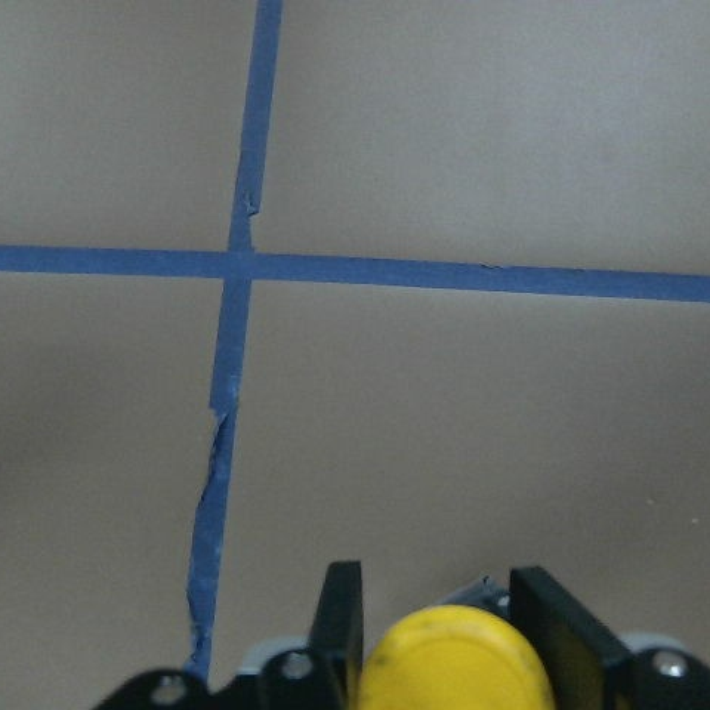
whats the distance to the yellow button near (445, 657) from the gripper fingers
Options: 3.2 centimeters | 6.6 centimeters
3.2 centimeters
